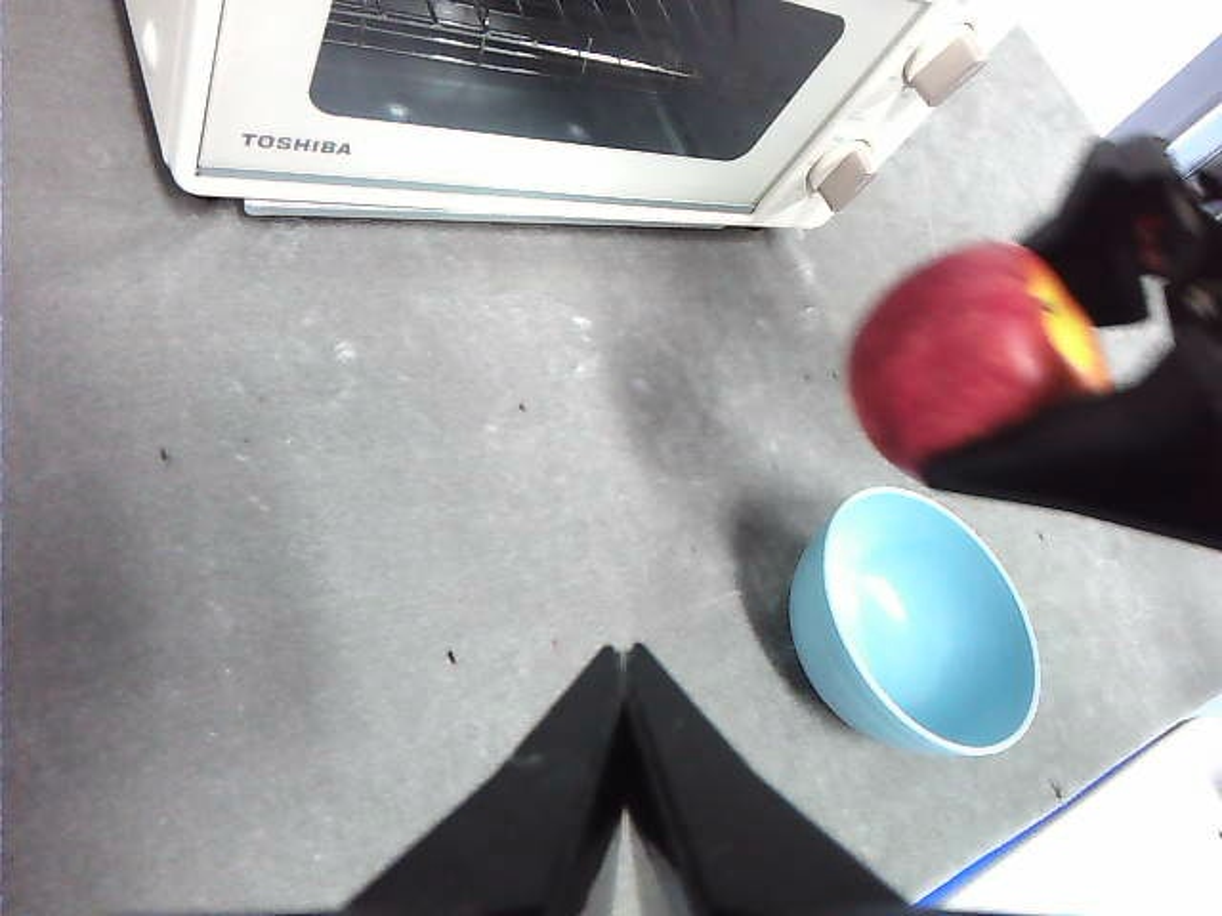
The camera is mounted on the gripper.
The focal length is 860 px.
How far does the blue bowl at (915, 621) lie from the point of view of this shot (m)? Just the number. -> 0.431
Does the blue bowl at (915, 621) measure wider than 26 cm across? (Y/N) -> N
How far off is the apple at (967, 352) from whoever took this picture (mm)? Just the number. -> 255
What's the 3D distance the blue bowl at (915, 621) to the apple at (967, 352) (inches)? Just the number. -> 8.4
